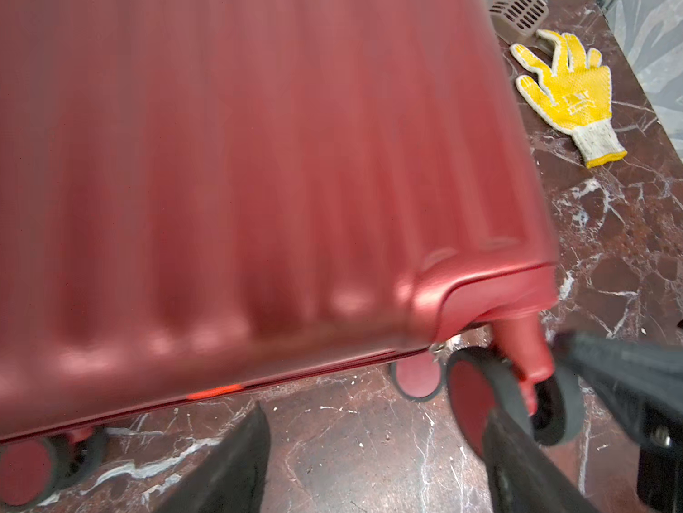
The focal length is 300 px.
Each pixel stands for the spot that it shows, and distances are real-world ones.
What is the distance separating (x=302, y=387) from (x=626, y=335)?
1.365ft

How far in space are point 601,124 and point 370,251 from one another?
52.3cm

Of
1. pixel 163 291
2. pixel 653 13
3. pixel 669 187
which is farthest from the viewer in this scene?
pixel 653 13

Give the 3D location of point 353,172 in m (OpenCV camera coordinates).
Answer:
(0.006, -0.034, 0.130)

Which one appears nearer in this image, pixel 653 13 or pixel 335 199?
pixel 335 199

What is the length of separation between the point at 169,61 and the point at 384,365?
0.31 meters

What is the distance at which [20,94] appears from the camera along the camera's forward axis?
0.13m

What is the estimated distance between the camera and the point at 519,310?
5.13 inches

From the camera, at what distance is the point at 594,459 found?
32.3 cm

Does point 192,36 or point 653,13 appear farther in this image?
point 653,13

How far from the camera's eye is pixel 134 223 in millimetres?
125

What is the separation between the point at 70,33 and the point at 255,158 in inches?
3.68

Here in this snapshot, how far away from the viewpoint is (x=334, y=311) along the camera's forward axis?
0.396 ft

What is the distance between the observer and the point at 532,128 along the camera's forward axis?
42.8cm

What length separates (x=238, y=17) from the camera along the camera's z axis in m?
0.14

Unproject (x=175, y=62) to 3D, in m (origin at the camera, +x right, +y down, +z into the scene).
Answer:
(-0.071, -0.079, 0.140)

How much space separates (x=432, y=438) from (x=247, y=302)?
11.96 inches

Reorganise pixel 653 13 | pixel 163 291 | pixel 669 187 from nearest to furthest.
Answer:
pixel 163 291 < pixel 669 187 < pixel 653 13

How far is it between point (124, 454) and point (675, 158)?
2.673 ft

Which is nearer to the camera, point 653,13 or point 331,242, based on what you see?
point 331,242

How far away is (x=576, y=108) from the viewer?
0.43m

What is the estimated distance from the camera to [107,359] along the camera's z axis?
0.12 meters

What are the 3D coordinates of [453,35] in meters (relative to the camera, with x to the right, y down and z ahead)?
(0.056, -0.103, 0.145)
